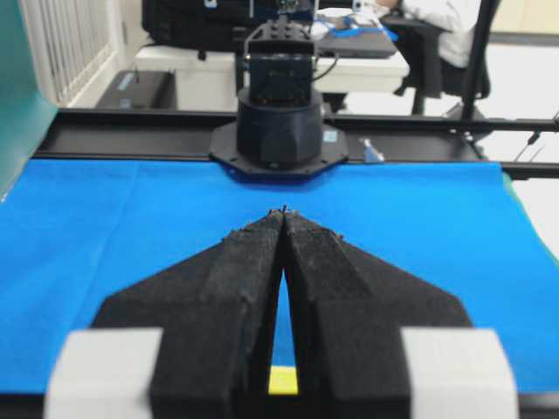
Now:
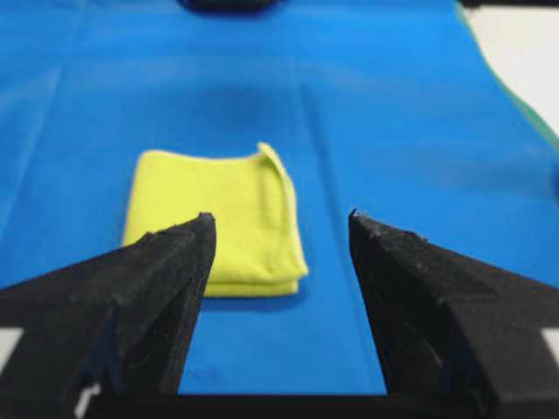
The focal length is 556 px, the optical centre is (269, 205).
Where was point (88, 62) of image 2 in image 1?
[133, 233]
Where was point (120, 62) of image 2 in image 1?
[164, 233]
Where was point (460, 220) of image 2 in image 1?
out of view
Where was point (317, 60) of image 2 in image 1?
[364, 230]
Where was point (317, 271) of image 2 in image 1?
out of view
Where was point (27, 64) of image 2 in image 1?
[73, 235]
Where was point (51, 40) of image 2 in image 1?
[99, 210]
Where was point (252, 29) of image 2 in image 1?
[298, 197]
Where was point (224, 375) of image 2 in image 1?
out of view
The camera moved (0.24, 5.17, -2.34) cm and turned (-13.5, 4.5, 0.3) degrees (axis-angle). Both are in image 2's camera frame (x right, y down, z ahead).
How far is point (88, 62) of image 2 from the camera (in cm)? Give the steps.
In image 1: (133, 233)
Lens distortion: small
With the camera's turn undone = (133, 233) rotated by (13.5, -4.5, -0.3) degrees = (83, 101)
Shift in y = 101 − 62 = 39 px
Pixels from centre = 101 − 205 = -104 px
Depth = (focal length × move down − pixels from centre × move ahead) / shift = (556 × 5.17 − (-104) × (-2.34)) / 39 = (2874.52 − 243.36) / 39 = 2631.16 / 39 = 67.5 cm
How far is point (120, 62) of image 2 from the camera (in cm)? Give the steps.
In image 1: (164, 233)
Lens distortion: small
With the camera's turn undone = (164, 233) rotated by (13.5, -4.5, -0.3) degrees = (116, 101)
Shift in y = 101 − 62 = 39 px
Pixels from centre = 101 − 205 = -104 px
Depth = (focal length × move down − pixels from centre × move ahead) / shift = (556 × 5.17 − (-104) × (-2.34)) / 39 = (2874.52 − 243.36) / 39 = 2631.16 / 39 = 67.5 cm
